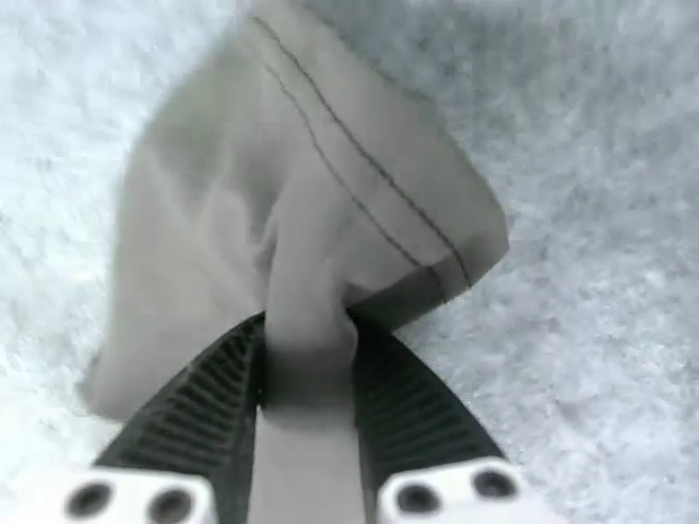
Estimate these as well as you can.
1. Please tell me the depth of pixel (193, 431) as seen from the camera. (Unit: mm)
About 89 mm from the camera.
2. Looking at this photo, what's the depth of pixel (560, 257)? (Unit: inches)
6.2 in.
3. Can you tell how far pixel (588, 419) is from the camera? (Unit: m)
0.170 m or so.
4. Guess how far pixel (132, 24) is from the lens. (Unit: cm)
About 18.8 cm.
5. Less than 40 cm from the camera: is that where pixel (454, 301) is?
Yes.
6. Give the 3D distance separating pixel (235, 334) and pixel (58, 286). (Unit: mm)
roughly 178 mm
